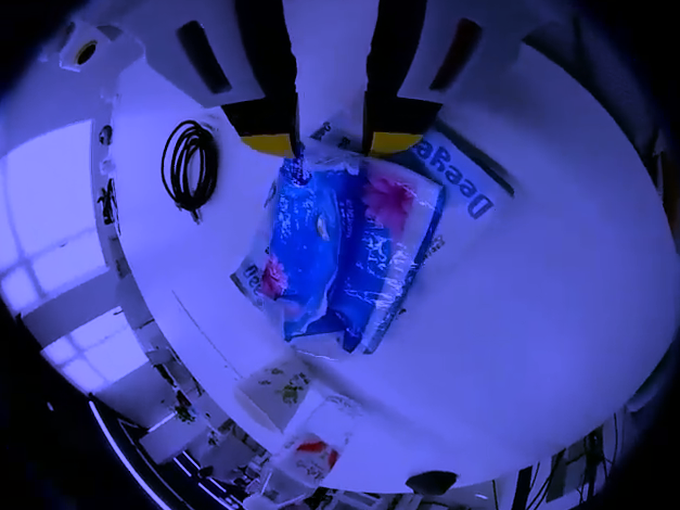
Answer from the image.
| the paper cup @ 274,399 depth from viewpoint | 184 millimeters |
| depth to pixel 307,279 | 156 millimeters |
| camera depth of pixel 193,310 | 388 millimeters |
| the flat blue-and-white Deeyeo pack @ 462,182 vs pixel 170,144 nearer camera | the flat blue-and-white Deeyeo pack @ 462,182 |
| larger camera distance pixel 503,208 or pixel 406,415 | pixel 406,415 |
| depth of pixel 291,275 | 165 millimeters |
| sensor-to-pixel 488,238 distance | 116 millimeters |
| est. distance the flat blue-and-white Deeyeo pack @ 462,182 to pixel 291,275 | 128 millimeters |
